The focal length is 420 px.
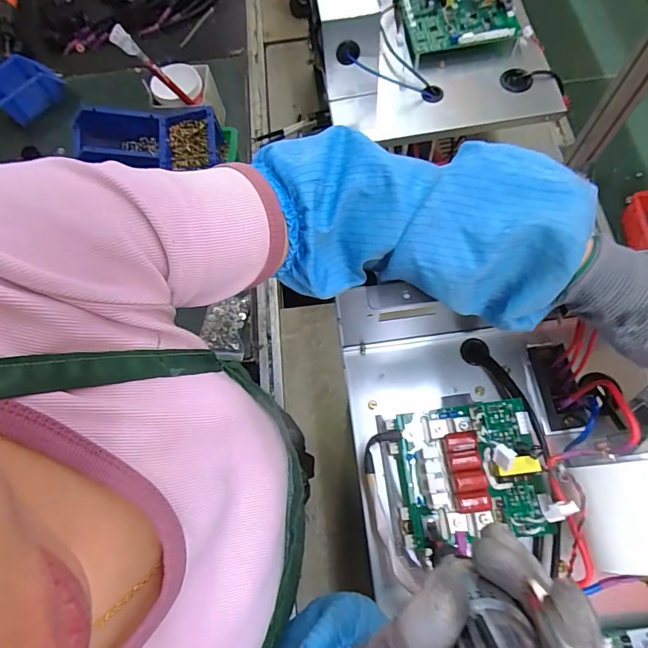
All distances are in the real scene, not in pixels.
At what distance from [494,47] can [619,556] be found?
628 millimetres

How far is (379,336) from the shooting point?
432mm

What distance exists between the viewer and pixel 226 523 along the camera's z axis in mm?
234

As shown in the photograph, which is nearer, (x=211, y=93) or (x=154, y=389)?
(x=154, y=389)

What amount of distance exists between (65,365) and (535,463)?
1.118 feet

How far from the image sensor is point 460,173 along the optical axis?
0.839ft

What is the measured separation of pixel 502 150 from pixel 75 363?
0.839 ft

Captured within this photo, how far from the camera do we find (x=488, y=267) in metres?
0.26

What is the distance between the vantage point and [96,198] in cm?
19.7

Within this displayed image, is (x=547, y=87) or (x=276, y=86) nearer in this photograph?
(x=547, y=87)

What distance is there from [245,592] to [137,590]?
7.2 centimetres

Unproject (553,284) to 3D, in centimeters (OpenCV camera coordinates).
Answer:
(13.5, -2.3, 24.2)

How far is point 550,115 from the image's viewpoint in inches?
21.99

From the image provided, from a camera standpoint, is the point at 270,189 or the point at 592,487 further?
the point at 592,487

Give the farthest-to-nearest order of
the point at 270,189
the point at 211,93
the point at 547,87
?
the point at 211,93 → the point at 547,87 → the point at 270,189

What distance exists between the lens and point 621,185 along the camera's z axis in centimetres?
85.1

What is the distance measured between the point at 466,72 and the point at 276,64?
64.1 centimetres

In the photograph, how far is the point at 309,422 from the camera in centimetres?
72.3

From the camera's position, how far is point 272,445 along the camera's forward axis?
10.92 inches

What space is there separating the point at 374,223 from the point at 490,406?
221 millimetres

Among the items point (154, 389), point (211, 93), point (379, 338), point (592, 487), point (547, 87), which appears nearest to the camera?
point (154, 389)

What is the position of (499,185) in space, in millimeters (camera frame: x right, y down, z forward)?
(106, -83, 250)

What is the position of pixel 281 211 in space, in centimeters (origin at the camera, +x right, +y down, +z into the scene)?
(-2.8, -7.3, 27.3)
